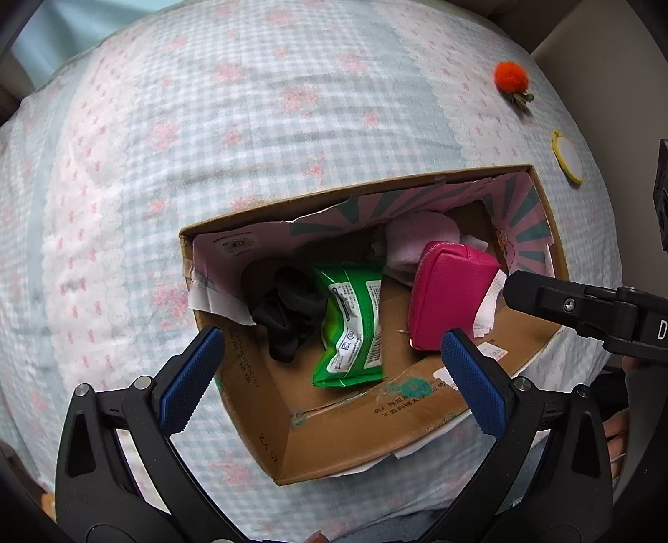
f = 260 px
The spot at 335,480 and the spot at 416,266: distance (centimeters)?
24.4 cm
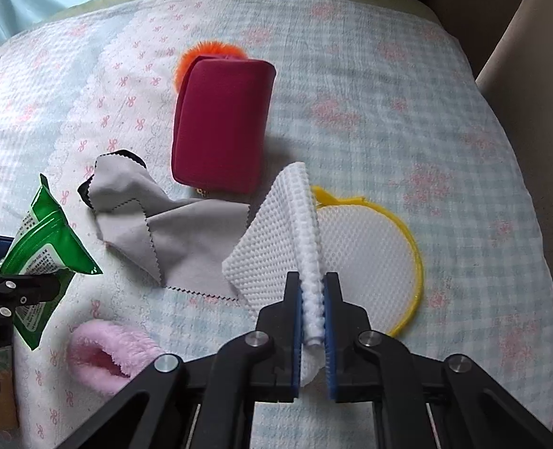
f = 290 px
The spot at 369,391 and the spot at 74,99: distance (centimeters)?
40.8 cm
